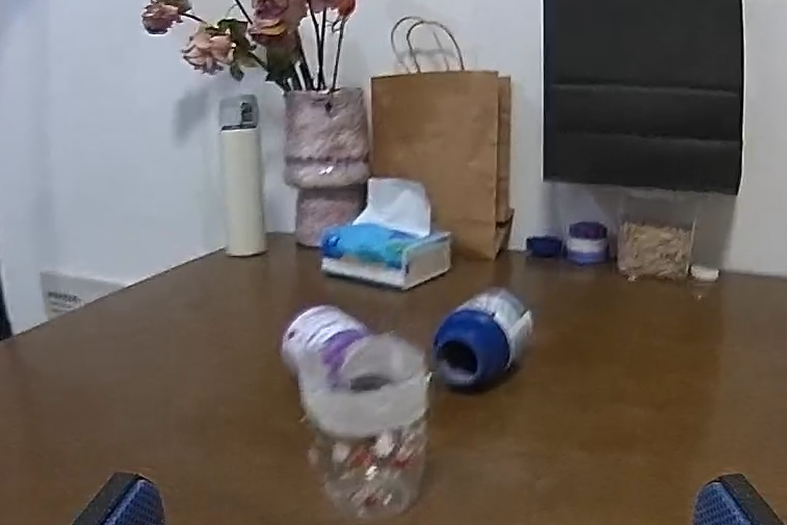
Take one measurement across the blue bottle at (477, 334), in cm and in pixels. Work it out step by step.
Physical span ≈ 6.4 cm
Endpoints: (458, 308), (506, 373)
Span in pixels = sqrt((506 - 458)^2 + (373 - 308)^2) = 81 px
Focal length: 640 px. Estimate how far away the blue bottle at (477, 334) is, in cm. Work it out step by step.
Distance from the camera = focal length * physical span / span in pixels = 640 * 6.4 / 81 = 50.6 cm
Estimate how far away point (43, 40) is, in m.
1.204
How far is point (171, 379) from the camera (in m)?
0.517
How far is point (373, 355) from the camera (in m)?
0.354
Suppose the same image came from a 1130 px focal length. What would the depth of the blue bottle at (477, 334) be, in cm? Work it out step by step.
Distance from the camera = focal length * physical span / span in pixels = 1130 * 6.4 / 81 = 89.3 cm
